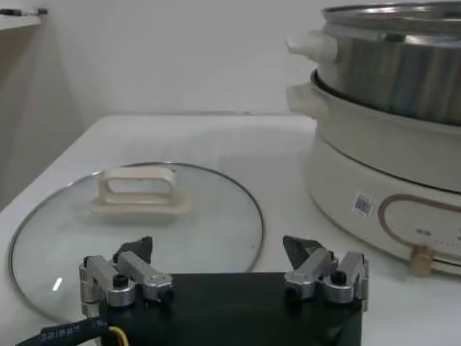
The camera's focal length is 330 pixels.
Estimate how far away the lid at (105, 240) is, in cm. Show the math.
True size ≈ 28.6 cm
Edge pixels: (8, 268), (253, 198)
Size in pixels = √((253 - 8)² + (268 - 198)²) = 255 px
Depth = focal length · true size / size in pixels = 330 · 28.6 / 255 = 37.0 cm
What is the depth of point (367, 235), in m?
0.328
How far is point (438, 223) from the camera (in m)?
0.277
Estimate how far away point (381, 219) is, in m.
0.309
